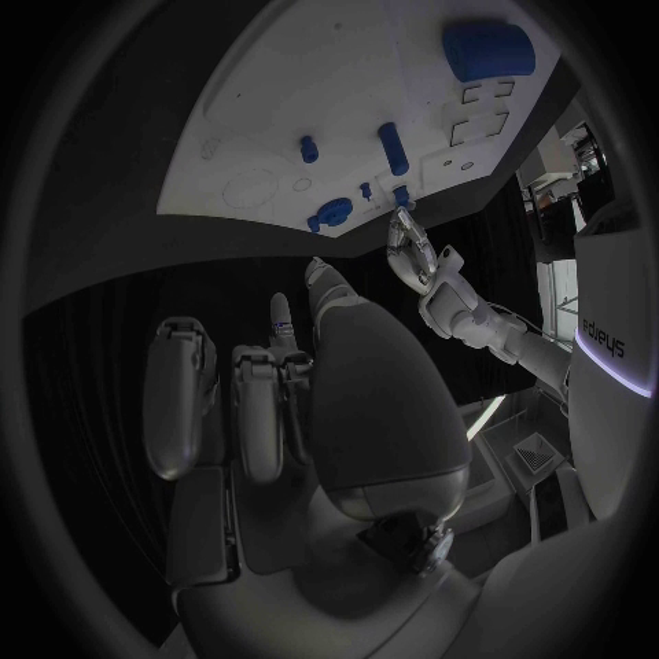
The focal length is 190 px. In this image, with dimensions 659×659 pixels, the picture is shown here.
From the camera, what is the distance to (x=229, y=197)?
166 mm

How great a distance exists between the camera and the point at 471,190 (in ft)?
1.033

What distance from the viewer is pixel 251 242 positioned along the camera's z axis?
0.307m

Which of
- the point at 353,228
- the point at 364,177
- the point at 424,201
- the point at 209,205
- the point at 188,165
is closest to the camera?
the point at 188,165

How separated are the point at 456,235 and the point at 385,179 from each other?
53.51 inches

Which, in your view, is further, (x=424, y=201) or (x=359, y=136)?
(x=424, y=201)

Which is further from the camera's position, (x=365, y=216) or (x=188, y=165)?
(x=365, y=216)

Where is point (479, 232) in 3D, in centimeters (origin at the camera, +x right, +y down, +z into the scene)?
(119.5, -59.3, 105.8)

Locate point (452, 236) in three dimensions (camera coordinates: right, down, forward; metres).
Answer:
(0.971, -0.561, 1.149)

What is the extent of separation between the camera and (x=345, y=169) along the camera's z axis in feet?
0.560

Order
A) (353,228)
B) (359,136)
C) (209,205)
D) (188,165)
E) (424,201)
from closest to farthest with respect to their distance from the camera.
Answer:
(188,165), (359,136), (209,205), (424,201), (353,228)

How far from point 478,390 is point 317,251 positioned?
4.675ft

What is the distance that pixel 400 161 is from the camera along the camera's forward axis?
12.1 cm

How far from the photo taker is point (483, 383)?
1.082 meters

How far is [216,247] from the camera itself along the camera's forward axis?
0.867 ft

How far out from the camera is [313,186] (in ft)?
0.690

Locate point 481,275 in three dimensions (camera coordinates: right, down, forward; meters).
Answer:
(1.211, -0.331, 1.110)

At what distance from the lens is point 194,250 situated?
23.5 centimetres

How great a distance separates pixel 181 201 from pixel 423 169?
30.5 cm

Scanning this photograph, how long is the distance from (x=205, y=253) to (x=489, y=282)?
67.17 inches

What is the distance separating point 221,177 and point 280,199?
0.091m

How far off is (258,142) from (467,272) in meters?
1.567

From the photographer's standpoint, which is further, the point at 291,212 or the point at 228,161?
the point at 291,212
